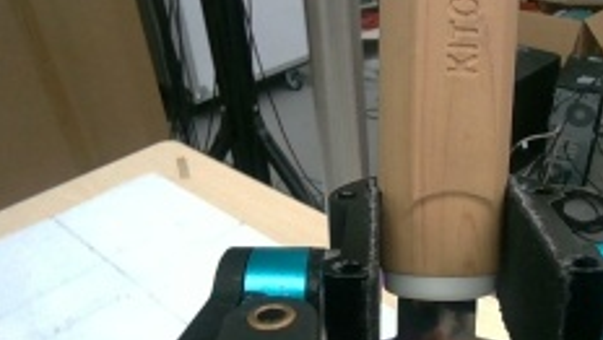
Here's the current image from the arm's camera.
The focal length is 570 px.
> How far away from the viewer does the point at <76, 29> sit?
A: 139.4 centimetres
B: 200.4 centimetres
B
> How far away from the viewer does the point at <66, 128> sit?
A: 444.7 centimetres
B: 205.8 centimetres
B
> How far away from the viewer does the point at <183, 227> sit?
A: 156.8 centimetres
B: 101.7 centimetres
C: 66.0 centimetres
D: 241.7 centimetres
C
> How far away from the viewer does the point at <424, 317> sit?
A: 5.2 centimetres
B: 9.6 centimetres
B
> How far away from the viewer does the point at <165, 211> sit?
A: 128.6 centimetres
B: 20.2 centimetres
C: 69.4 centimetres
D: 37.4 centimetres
C
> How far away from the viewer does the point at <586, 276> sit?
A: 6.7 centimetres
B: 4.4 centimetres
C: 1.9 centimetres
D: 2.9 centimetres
A
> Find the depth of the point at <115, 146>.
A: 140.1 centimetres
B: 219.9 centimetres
B
